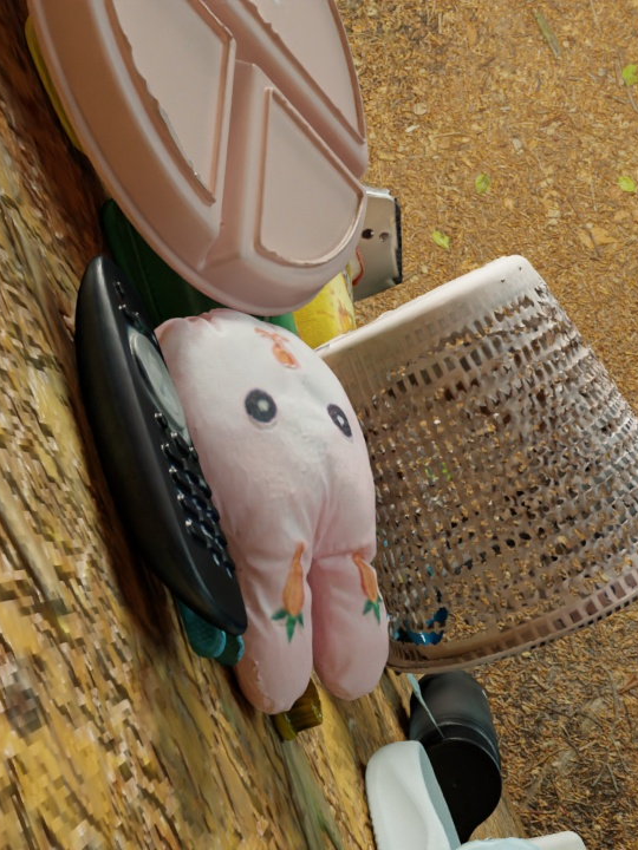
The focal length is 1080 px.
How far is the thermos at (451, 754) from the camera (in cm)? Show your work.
Edge pixels: (424, 675), (492, 813)
Physical size across the line of sight ≈ 11.6 cm
Size in pixels = sqrt((492 - 424)^2 + (813 - 675)^2) = 154 px
Distance = focal length * physical size / size in pixels = 1080 * 11.6 / 154 = 81.4 cm
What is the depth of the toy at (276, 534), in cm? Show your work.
Edge pixels: (243, 312), (332, 695)
Physical size across the line of sight ≈ 15.1 cm
Size in pixels = sqrt((332 - 243)^2 + (695 - 312)^2) = 393 px
Distance = focal length * physical size / size in pixels = 1080 * 15.1 / 393 = 41.5 cm
